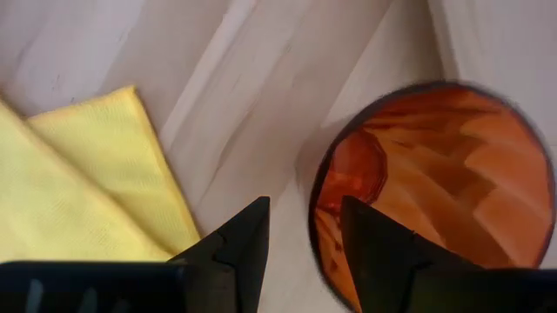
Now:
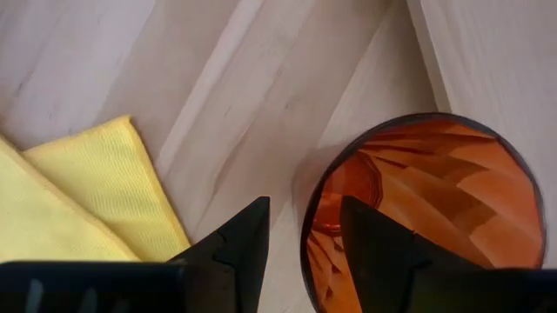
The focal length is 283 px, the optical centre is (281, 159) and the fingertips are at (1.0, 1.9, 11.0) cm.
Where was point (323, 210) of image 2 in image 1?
[327, 190]
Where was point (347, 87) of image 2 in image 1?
[356, 65]
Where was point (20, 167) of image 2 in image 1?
[22, 134]
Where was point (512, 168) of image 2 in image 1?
[522, 141]
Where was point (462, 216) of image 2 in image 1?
[468, 193]
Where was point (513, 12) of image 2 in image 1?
out of view
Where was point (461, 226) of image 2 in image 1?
[466, 204]
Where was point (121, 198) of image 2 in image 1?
[124, 169]
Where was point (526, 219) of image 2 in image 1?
[536, 197]
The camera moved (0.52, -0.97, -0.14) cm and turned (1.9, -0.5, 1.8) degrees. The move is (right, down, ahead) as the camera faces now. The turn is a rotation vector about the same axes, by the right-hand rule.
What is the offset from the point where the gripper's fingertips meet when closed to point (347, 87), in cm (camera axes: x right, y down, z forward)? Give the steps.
Same point in image 1: (356, 65)
Lens distortion: small
Corrected for the turn = (356, 65) rotated by (-1.9, 0.5, -1.8) degrees = (355, 73)
Shift in y = 73 − 87 = -14 px
Pixels from centre = 73 − 159 = -86 px
Depth = (focal length × move down − pixels from centre × move ahead) ÷ shift = (283 × (-0.97) − (-86) × (-0.14)) ÷ (-14) = (-274.51 − 12.04) ÷ (-14) = -286.55 ÷ (-14) = 20.5 cm
Right of the camera = (x − centre x) × depth ÷ focal length = (347 − 281) × 20.5 ÷ 283 = 4.8 cm
Down from the camera = (y − centre y) × depth ÷ focal length = (87 − 159) × 20.5 ÷ 283 = -5.2 cm
From the fingertips = (right, down, depth) − fingertips = (4.8, -5.2, 20.5) − (1.0, 1.9, 11.0) = (3.8, -7.1, 9.5) cm
Between the fingers? no
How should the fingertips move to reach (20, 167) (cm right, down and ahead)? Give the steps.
Same point in image 1: (22, 134)
Lens distortion: small
Corrected for the turn = (22, 134) rotated by (-1.9, 0.5, -1.8) degrees = (26, 152)
Shift in y = 152 − 167 = -15 px
Pixels from centre = 152 − 159 = -7 px
Depth = (focal length × move down − pixels from centre × move ahead) ÷ shift = (283 × (-0.97) − (-7) × (-0.14)) ÷ (-15) = (-274.51 − 0.98) ÷ (-15) = -275.49 ÷ (-15) = 18.4 cm
Right of the camera ≈ -17.2 cm
Down from the camera ≈ 0.5 cm
From the fingertips = (right, down, depth) − fingertips = (-17.2, 0.5, 18.4) − (1.0, 1.9, 11.0) = (-18.2, -1.4, 7.4) cm
Between the fingers? no
